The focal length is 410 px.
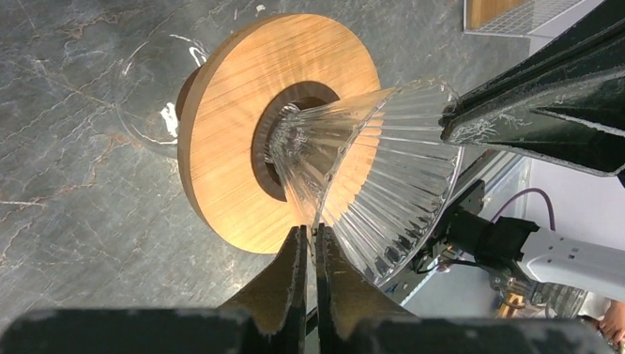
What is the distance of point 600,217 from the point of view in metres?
0.817

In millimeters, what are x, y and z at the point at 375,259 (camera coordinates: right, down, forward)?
(30, 39, 191)

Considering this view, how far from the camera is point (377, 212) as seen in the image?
0.662ft

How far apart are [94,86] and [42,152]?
52 millimetres

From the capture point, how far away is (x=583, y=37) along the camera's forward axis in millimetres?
154

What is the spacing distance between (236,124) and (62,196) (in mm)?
171

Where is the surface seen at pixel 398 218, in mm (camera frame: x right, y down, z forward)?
(42, 20, 198)

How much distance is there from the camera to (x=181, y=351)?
3.1 cm

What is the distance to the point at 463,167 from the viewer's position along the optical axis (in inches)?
25.93

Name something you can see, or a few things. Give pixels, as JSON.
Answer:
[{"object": "wooden ring", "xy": [232, 161]}]

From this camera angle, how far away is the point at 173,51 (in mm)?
289

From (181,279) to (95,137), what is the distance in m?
0.148

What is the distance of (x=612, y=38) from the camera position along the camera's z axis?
0.478ft

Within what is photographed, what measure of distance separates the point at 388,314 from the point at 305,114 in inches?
4.78

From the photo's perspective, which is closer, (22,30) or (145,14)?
(22,30)

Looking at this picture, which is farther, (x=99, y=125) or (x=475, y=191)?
(x=475, y=191)

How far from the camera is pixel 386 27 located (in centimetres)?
42.7
